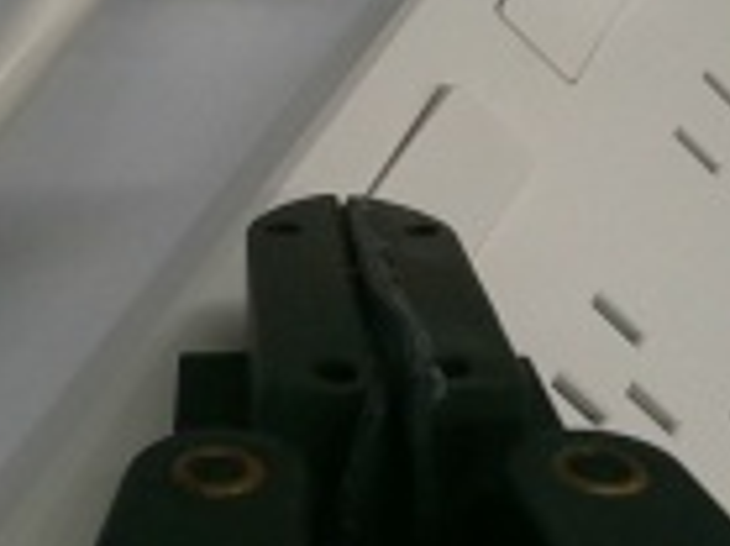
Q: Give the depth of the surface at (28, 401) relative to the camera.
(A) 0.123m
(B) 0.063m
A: A
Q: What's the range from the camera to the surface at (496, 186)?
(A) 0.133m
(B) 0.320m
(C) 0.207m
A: A
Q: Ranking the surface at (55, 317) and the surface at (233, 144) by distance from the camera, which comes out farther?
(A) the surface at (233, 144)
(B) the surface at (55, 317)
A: A
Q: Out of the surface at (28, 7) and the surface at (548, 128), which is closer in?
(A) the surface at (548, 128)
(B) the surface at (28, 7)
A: B
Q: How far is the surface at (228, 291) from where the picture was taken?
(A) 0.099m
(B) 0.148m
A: A
